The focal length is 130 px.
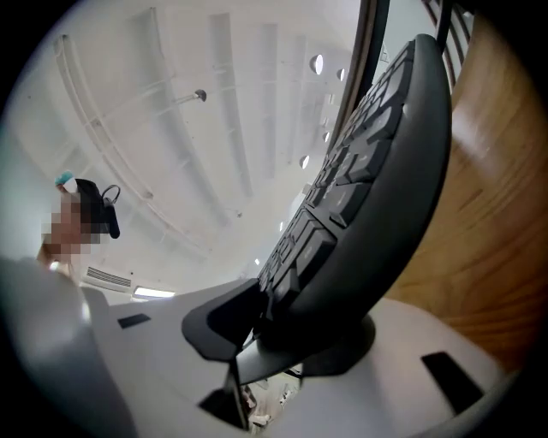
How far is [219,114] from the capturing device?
1849 millimetres

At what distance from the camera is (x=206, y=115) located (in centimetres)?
169.5

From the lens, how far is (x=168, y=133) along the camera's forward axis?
4.623 feet

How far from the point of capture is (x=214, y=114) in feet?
5.841

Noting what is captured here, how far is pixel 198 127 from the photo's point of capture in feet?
5.665

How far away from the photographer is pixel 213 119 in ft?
6.022

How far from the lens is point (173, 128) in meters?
1.431

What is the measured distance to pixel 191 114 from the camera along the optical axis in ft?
4.892
